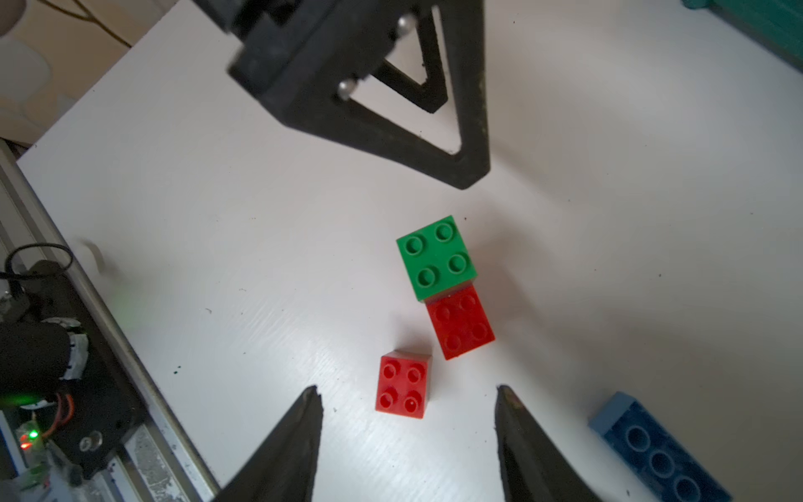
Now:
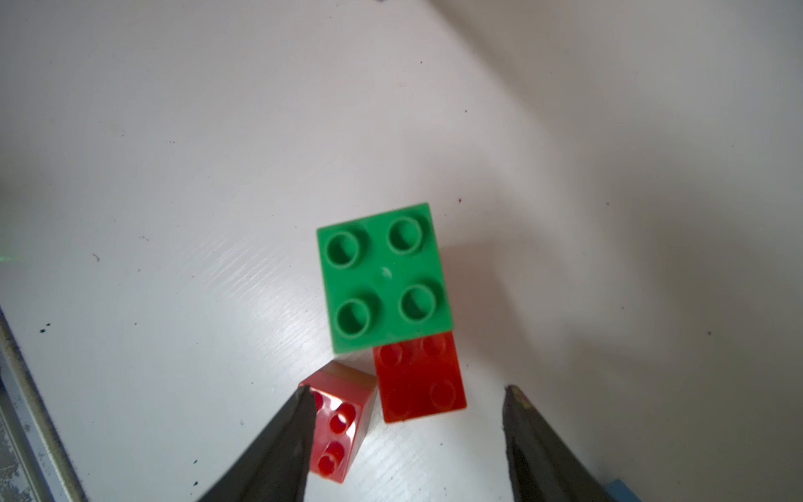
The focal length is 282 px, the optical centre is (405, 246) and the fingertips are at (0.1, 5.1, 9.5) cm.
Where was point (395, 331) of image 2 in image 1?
[448, 281]
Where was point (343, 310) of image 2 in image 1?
[420, 274]
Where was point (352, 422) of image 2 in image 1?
[422, 376]
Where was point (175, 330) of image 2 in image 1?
[275, 351]
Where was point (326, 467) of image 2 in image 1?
[410, 407]
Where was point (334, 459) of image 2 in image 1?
[415, 400]
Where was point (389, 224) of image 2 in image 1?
[434, 228]
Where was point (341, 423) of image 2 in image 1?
[415, 376]
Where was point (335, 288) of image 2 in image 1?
[413, 265]
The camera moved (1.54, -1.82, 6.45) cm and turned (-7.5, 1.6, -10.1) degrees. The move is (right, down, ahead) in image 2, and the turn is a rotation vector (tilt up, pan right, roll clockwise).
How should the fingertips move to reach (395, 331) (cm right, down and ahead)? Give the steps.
Same point in image 1: (448, 281)
Lens distortion: small
Without the rotation = (448, 281) rotated by (7.5, -1.6, 10.1) degrees = (436, 250)
Disparity in y = 250 − 331 = -81 px
Pixels from centre = 250 − 246 = 4 px
Depth = (focal length × move down − pixels from centre × move ahead) / disparity = (282 × (-1.82) − 4 × 6.45) / (-81) = (-513.24 − 25.8) / (-81) = -539.04 / (-81) = 6.7 cm
Right of the camera = (x − centre x) × depth / focal length = (395 − 405) × 6.7 / 282 = -0.2 cm
Down from the camera = (y − centre y) × depth / focal length = (331 − 246) × 6.7 / 282 = 2.0 cm
Offset = (right, down, depth) − fingertips = (-0.2, 2.0, 6.7) − (0.1, 5.1, 9.5) = (-0.3, -3.1, -2.8) cm
Between the fingers? no
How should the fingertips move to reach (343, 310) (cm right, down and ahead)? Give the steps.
Same point in image 1: (420, 274)
Lens distortion: small
Without the rotation = (420, 274) rotated by (7.5, -1.6, 10.1) degrees = (410, 239)
Disparity in y = 239 − 310 = -71 px
Pixels from centre = 239 − 246 = -7 px
Depth = (focal length × move down − pixels from centre × move ahead) / disparity = (282 × (-1.82) − (-7) × 6.45) / (-71) = (-513.24 − (-45.15)) / (-71) = -468.09 / (-71) = 6.6 cm
Right of the camera = (x − centre x) × depth / focal length = (343 − 405) × 6.6 / 282 = -1.5 cm
Down from the camera = (y − centre y) × depth / focal length = (310 − 246) × 6.6 / 282 = 1.5 cm
Offset = (right, down, depth) − fingertips = (-1.5, 1.5, 6.6) − (0.1, 5.1, 9.5) = (-1.6, -3.6, -2.9) cm
Between the fingers? no
